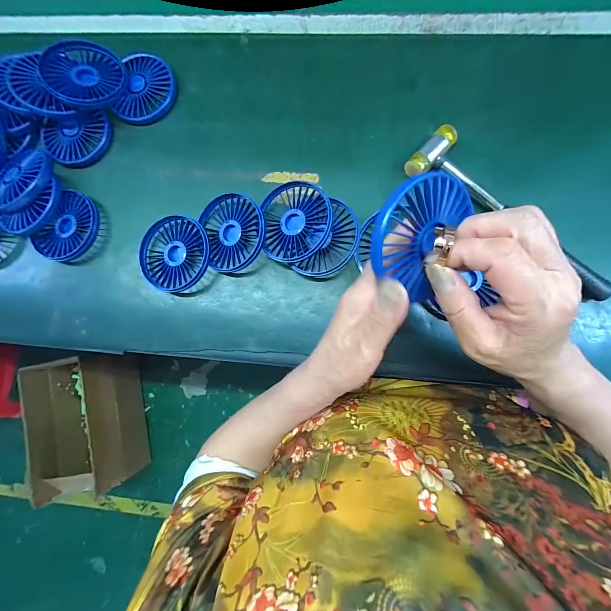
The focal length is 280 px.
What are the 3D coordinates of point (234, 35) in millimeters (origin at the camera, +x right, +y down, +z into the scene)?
(-91, -345, 364)

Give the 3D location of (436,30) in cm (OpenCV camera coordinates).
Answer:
(15.8, -33.1, 34.3)

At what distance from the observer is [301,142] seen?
0.351 m

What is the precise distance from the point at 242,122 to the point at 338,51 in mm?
143

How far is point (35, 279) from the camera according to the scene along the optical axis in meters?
0.361

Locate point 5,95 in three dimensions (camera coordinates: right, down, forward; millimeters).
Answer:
(-354, -248, 337)

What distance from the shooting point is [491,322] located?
17.7cm

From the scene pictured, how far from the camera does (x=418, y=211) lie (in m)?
0.185

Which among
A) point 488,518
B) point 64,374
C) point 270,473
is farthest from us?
point 64,374

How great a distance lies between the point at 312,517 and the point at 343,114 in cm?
40.3

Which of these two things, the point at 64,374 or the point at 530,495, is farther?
the point at 64,374

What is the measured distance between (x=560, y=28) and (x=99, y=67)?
0.547 metres

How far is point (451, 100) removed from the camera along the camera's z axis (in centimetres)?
32.5

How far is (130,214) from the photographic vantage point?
13.83 inches

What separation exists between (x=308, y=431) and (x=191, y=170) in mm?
327

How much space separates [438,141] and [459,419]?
0.277 metres

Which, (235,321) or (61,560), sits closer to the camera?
(235,321)

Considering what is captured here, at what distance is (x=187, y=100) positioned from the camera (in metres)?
0.361

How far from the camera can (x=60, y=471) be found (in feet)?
2.809

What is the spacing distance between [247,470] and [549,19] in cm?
60.4

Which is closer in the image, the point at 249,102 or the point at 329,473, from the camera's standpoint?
the point at 329,473

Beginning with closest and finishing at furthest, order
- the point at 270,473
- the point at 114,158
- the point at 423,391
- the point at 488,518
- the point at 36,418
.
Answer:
the point at 488,518 < the point at 270,473 < the point at 423,391 < the point at 114,158 < the point at 36,418

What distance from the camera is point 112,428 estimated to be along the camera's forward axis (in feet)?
2.792
